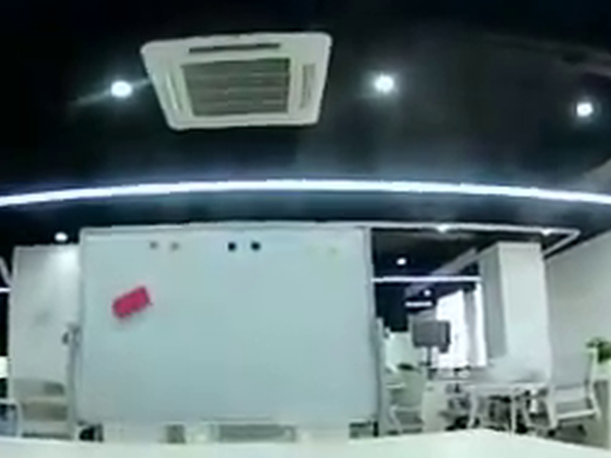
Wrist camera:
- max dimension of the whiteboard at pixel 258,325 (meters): 0.88
